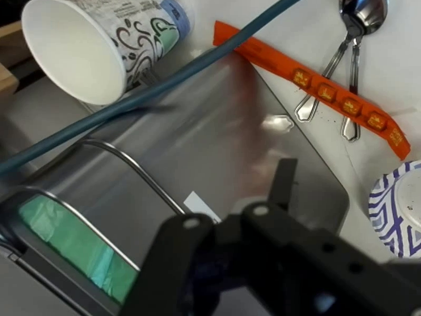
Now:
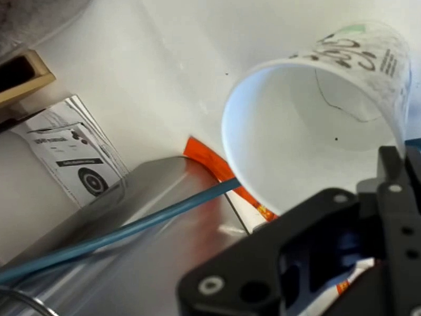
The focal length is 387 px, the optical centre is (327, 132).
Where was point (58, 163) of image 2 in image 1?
hidden
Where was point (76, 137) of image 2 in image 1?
hidden
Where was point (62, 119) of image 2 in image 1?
hidden
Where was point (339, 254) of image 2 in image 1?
on the gripper
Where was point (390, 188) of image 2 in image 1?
on the gripper
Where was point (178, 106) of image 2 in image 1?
out of view
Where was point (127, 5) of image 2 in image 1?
out of view
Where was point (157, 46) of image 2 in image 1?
out of view
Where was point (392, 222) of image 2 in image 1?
on the gripper
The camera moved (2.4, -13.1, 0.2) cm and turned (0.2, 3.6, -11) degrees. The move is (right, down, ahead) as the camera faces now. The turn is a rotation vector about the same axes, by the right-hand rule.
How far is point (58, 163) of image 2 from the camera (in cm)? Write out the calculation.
Same point in image 1: hidden, so can't triangulate
Estimated depth: about 46.4 cm
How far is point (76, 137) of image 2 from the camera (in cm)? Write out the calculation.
Same point in image 1: hidden, so can't triangulate
Estimated depth: about 40.7 cm
